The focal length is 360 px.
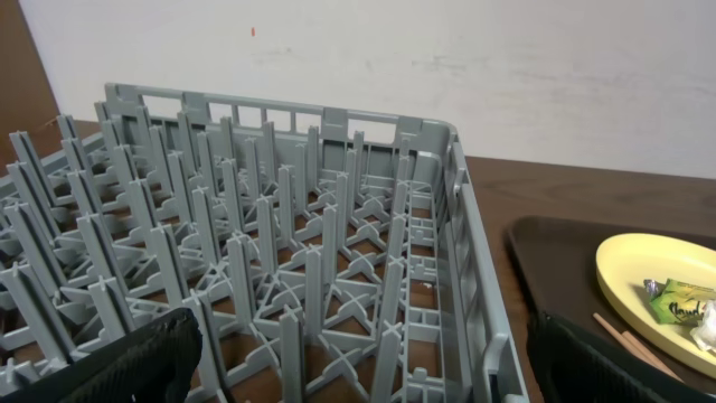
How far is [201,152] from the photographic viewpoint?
0.406m

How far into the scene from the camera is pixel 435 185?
0.462m

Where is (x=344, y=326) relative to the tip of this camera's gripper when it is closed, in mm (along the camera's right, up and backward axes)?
(-12, -66, -195)

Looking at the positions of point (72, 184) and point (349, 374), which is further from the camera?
point (72, 184)

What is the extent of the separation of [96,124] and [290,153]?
1.258ft

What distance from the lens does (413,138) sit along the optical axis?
462 millimetres

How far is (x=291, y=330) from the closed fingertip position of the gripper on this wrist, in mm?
108

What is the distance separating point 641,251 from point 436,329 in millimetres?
283

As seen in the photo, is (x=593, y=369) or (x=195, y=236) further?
(x=195, y=236)

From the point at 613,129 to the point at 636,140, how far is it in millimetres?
47

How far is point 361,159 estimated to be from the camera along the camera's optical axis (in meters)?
0.490

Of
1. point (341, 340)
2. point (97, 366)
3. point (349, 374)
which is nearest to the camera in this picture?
point (97, 366)

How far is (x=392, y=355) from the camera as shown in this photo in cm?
19.0

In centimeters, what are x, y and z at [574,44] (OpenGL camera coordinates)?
(31.1, 22.9, -52.3)

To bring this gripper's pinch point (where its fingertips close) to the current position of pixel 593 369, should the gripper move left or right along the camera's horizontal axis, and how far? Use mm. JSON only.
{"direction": "right", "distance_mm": 46}

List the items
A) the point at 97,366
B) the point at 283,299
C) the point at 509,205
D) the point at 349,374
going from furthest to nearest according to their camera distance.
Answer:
the point at 509,205, the point at 283,299, the point at 349,374, the point at 97,366

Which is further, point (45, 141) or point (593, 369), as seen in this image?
point (45, 141)

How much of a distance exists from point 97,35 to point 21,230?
16.90 inches

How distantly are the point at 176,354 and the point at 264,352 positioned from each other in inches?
7.09

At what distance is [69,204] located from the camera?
40.0 cm

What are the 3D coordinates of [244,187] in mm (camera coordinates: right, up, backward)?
(-146, 18, -456)

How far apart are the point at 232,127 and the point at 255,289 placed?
9.63 inches

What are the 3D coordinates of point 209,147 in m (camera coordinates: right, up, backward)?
(-0.170, 0.062, -0.410)

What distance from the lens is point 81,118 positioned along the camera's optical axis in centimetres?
62.3

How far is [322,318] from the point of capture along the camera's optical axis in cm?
26.8

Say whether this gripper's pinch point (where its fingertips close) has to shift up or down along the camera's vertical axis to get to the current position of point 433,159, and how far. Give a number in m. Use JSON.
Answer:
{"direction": "up", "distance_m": 0.088}

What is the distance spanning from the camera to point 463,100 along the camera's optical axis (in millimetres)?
571
